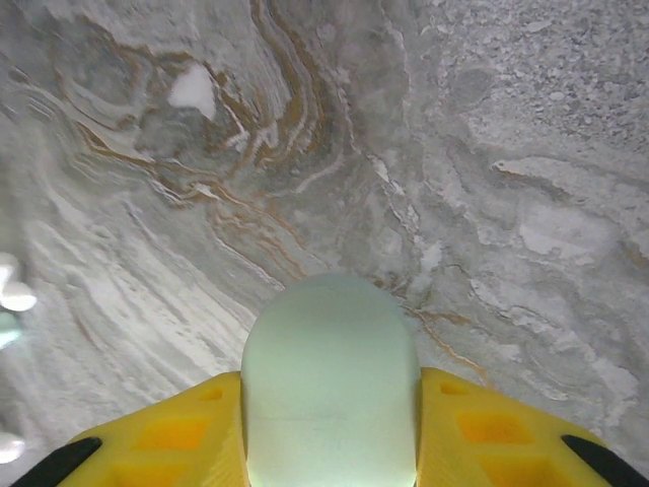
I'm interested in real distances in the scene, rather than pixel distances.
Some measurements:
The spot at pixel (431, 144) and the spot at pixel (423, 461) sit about 87 mm from each other.
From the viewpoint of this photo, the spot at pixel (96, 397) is 172 mm away.
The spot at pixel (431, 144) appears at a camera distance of 122 mm.
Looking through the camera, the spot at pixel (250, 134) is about 141 mm away.
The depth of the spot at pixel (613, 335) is 109 mm.
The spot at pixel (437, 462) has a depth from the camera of 71 mm.
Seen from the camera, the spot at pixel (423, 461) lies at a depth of 81 mm.
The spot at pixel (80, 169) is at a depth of 167 mm.
